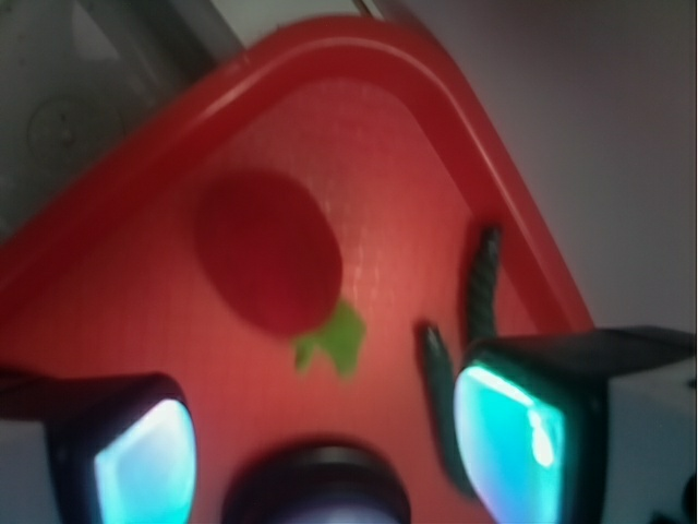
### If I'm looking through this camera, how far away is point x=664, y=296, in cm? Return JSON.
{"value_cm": 18.9}

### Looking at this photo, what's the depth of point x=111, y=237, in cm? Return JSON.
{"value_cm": 11.8}

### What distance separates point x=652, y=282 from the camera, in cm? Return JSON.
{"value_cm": 18.5}

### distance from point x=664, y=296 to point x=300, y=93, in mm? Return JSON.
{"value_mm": 226}

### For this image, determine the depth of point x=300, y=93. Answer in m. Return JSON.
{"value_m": 0.120}

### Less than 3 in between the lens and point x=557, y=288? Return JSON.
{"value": false}

